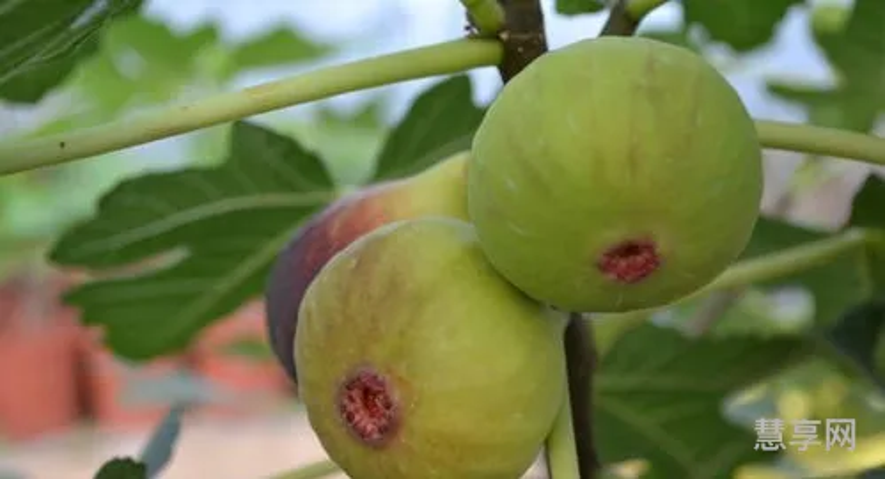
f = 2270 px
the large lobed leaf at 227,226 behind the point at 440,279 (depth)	15.7 cm
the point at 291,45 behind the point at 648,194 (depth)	43.6 cm
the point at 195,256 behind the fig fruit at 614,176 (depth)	17.8 cm
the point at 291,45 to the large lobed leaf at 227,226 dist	27.1 cm
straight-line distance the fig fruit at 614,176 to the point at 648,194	0.6 cm
